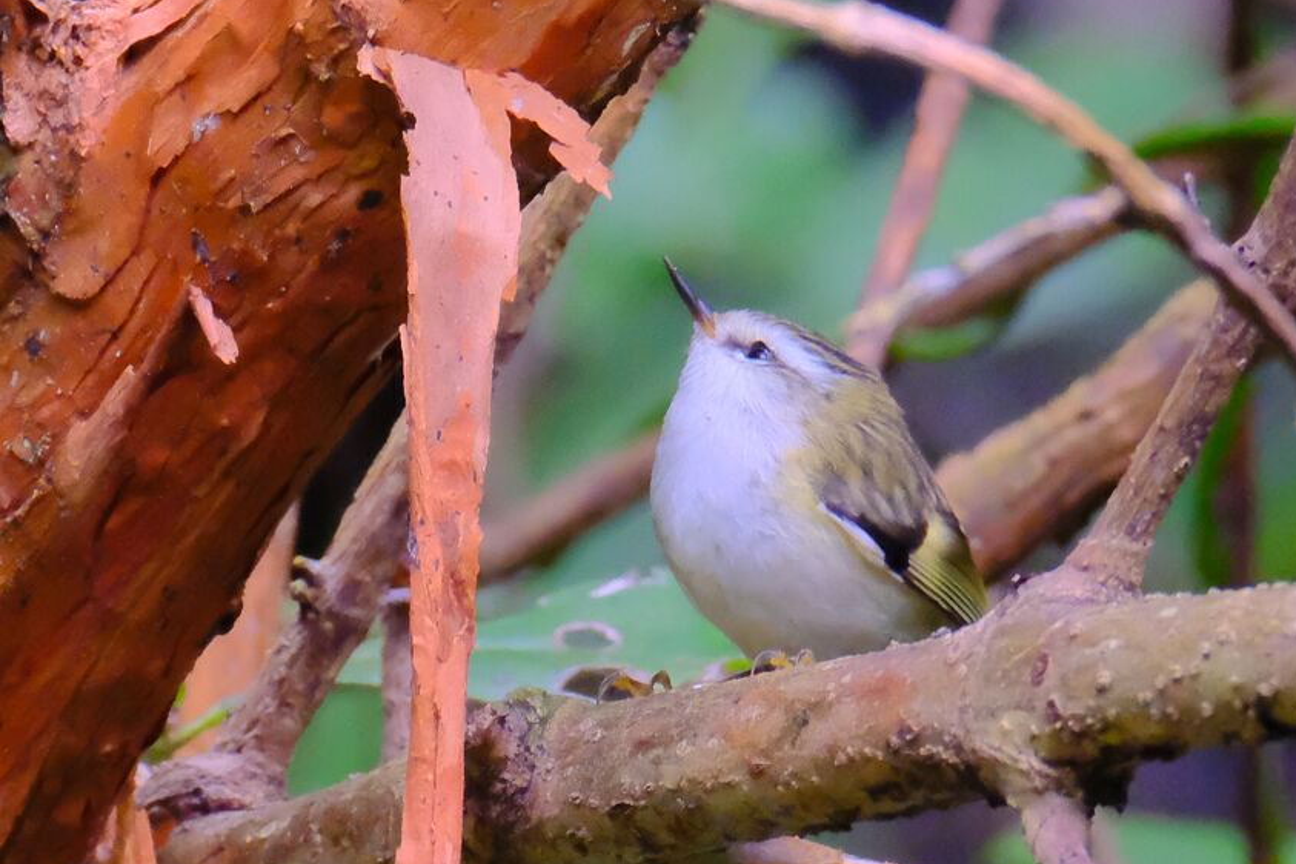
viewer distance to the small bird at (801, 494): 0.35 meters
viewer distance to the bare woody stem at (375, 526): 0.34 meters
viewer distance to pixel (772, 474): 0.35 meters
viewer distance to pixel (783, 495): 0.35 meters
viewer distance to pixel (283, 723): 0.34 meters
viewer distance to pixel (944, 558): 0.36 meters
